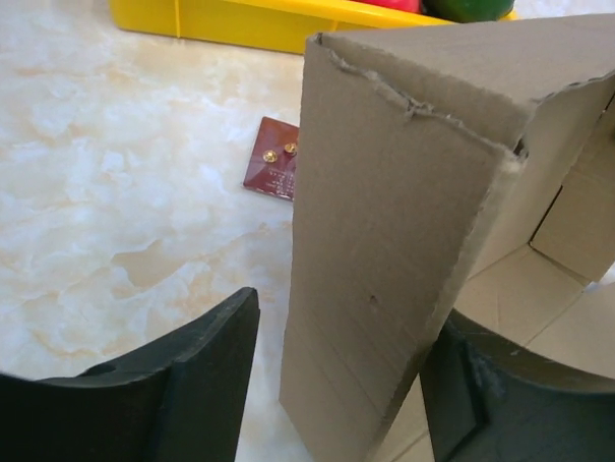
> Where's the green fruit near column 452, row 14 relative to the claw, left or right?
That's right.
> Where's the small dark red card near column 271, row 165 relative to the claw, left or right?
That's left.
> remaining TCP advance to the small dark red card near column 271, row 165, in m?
Around 0.159 meters to go.
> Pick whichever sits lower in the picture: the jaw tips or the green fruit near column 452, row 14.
The jaw tips are lower in the picture.
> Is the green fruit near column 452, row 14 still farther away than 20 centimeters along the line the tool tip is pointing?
yes
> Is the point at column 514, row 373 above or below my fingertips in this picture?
The point at column 514, row 373 appears below the fingertips in the picture.
